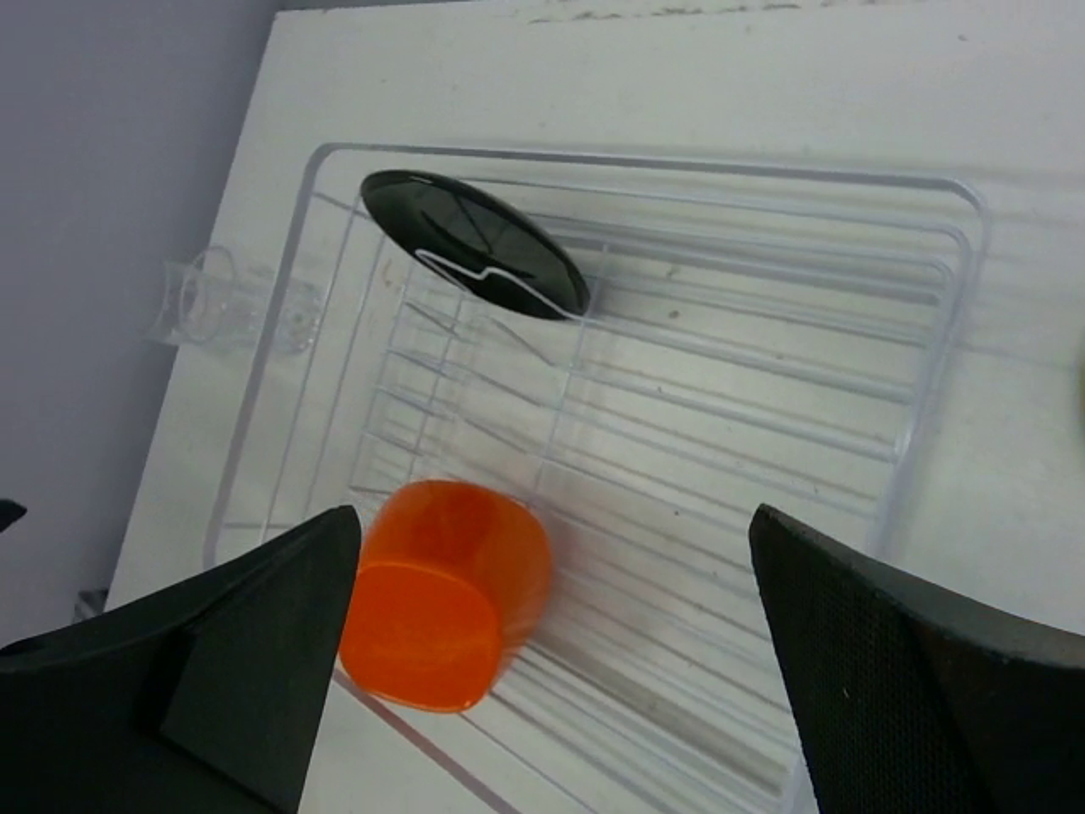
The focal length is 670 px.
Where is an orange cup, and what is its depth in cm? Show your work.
Pixel: (453, 568)
Edge pixels: (421, 708), (476, 486)
Size in the image = sqrt((476 - 421)^2 + (708 - 486)^2) = 229 px
Real size: about 11.7 cm
Distance from the camera = focal length * real size / size in the image = 670 * 11.7 / 229 = 34.2 cm
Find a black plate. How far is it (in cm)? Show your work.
Pixel: (461, 233)
Edge pixels: (364, 179), (587, 302)
Size in the image = sqrt((587 - 364)^2 + (302 - 179)^2) = 255 px
Real size: about 14.4 cm
Distance from the camera = focal length * real size / size in the image = 670 * 14.4 / 255 = 37.8 cm
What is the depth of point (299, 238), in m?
0.63
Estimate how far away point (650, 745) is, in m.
0.39
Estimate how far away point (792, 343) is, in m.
0.37
